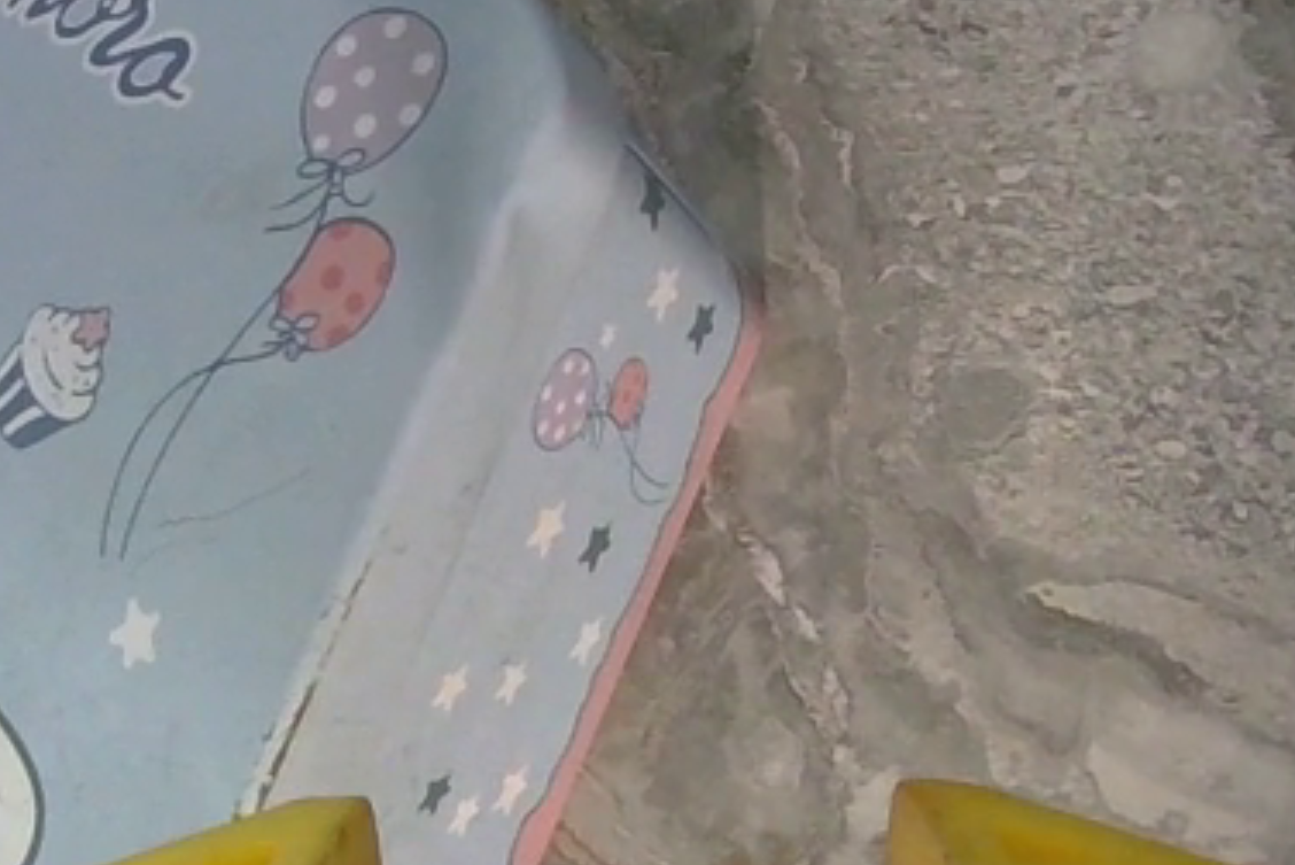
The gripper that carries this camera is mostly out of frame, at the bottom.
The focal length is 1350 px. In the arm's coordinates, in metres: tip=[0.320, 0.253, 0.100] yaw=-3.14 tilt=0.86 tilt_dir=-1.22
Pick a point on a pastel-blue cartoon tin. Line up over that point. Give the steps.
Pastel-blue cartoon tin: pixel (32, 311)
Where the gripper would land: (884, 845)
Error right in the picture ≈ -0.064 m
Error up in the picture ≈ 0.052 m
Picture right, in the arm's axes = (cos(yaw), sin(yaw)) = (cos(-3.14), sin(-3.14)) = (-1.000, -0.002)
Picture up, in the arm's axes = (-sin(yaw), cos(yaw)) = (0.002, -1.000)
Move = error right × picture right + error up × picture up = -0.064 × (-1.000, -0.002) + 0.052 × (0.002, -1.000) = (0.064, -0.052) m
New position = tip + move = (0.320, 0.253) + (0.064, -0.052) = (0.384, 0.201) m
Distance to move = √(0.064² + (-0.052)²) = 0.082 m
Lined up to begin with (within 0.02 m)? 0.082 ≥ 0.02, so no
